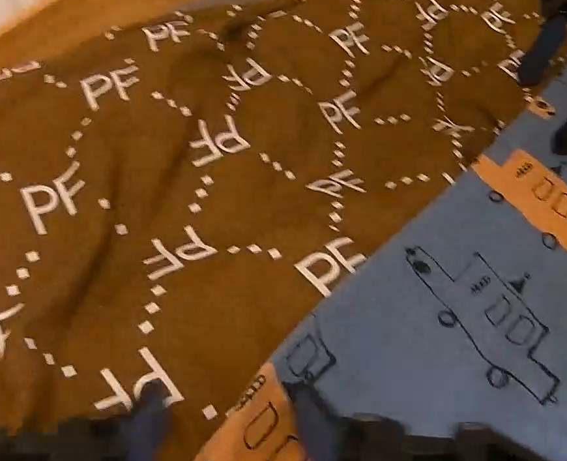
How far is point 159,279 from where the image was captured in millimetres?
194

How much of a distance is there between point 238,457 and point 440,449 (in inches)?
3.09

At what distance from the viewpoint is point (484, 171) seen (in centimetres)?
25.4

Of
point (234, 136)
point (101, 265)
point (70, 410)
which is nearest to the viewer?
point (70, 410)

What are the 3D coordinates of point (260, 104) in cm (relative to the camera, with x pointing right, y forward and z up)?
(-1.3, 28.8, 7.7)

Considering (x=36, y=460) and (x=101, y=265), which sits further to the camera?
(x=101, y=265)

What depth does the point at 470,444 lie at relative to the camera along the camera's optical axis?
8.2cm

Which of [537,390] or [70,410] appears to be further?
[537,390]

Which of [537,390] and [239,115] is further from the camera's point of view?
[239,115]

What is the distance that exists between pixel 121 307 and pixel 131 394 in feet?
0.13

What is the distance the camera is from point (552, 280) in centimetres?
21.7

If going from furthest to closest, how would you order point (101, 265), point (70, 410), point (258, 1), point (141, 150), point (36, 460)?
1. point (258, 1)
2. point (141, 150)
3. point (101, 265)
4. point (70, 410)
5. point (36, 460)

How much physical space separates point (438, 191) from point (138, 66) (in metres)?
0.18

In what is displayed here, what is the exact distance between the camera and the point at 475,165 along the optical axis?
256 millimetres

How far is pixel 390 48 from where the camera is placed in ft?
1.14

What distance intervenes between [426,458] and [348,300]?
0.11 metres

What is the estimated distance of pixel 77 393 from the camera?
0.494 feet

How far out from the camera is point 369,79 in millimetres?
329

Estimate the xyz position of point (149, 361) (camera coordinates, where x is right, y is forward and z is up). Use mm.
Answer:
(-49, 168, -48)

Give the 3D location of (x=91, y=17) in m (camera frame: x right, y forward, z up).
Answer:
(-0.130, 0.297, 0.153)

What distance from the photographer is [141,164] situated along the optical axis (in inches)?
9.02

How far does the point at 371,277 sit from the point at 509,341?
0.07 m

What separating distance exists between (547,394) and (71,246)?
22.1 cm
